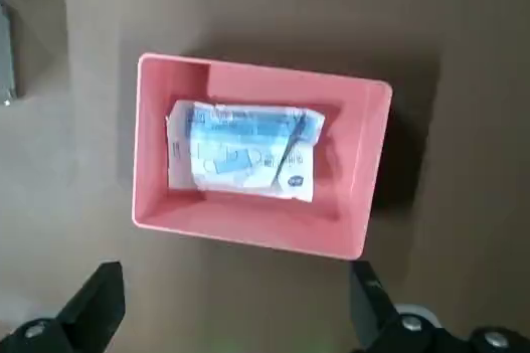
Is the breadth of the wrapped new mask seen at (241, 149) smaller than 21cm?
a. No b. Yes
b
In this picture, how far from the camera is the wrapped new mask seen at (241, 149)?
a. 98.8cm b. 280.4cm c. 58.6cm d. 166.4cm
c
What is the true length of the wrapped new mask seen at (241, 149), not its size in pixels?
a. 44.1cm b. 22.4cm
b
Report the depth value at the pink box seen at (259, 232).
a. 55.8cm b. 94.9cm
a
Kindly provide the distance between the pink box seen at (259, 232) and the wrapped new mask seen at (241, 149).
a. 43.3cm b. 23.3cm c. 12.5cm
c
